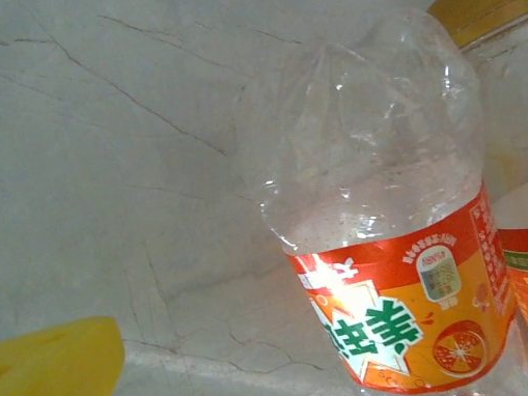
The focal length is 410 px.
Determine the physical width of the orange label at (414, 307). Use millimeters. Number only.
47
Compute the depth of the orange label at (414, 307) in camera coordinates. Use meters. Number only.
0.09
